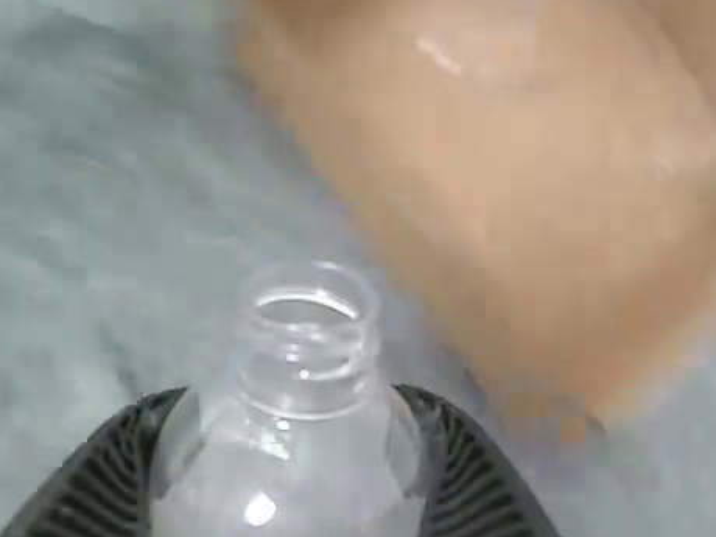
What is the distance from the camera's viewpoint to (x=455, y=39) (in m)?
0.265

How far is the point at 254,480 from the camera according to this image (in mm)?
120

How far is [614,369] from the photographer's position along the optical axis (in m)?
0.244

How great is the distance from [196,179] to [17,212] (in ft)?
0.182

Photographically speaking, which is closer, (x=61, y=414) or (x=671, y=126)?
(x=61, y=414)

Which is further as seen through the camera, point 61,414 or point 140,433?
point 61,414

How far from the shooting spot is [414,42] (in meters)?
0.261

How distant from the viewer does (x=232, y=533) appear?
0.116 m

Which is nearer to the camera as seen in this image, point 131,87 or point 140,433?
point 140,433

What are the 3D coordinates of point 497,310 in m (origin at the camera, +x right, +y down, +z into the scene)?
(0.045, 0.014, 0.228)

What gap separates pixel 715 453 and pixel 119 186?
9.29 inches

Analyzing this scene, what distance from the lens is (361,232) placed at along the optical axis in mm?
241

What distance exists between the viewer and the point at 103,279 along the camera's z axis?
21.7 centimetres

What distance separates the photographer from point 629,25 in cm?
28.6

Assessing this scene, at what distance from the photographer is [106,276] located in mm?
218

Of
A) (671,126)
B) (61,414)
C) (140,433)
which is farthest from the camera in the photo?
(671,126)

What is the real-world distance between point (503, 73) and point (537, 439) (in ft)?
0.444

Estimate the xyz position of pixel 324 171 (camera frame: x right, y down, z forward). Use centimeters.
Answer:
(-1.1, -3.3, 23.8)

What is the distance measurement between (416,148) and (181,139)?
84 mm

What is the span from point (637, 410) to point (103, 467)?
215 millimetres

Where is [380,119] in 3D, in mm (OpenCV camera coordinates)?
(8, -54, 255)

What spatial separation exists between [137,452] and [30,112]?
5.94 inches

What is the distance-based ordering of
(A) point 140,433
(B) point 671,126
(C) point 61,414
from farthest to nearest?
(B) point 671,126 → (C) point 61,414 → (A) point 140,433
